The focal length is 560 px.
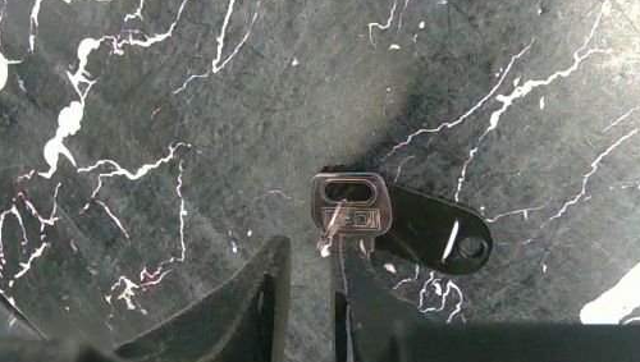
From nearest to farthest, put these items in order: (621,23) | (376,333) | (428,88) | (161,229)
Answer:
(376,333) → (621,23) → (428,88) → (161,229)

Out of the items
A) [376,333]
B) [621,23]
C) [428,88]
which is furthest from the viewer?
[428,88]

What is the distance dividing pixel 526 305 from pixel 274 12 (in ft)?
0.364

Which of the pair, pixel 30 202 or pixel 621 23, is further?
pixel 30 202

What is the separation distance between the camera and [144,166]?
19.0 centimetres

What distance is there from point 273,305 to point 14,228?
145 mm

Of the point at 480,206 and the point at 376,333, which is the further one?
the point at 480,206

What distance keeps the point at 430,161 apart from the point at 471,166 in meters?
0.011

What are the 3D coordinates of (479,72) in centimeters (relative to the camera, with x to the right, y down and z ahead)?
(4.2, -2.9, 14.4)

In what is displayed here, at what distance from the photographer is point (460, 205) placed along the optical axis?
156 mm

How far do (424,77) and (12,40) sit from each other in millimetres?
142

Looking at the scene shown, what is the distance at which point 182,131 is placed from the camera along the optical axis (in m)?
0.180

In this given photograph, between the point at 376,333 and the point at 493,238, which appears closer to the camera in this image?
the point at 376,333

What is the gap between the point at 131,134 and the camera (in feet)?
0.616

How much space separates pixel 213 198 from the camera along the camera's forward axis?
0.604 ft

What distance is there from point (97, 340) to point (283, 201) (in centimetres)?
10.7

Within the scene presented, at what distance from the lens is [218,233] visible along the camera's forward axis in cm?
18.8

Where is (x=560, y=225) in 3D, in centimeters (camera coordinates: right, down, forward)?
(6.5, 1.2, 14.9)

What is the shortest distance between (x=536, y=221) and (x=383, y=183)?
1.72 inches

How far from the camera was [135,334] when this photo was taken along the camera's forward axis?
0.215 meters

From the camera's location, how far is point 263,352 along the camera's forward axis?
10.9cm

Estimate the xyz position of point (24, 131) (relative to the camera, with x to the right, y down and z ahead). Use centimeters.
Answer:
(-10.7, -1.8, 20.3)

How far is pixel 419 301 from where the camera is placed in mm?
170
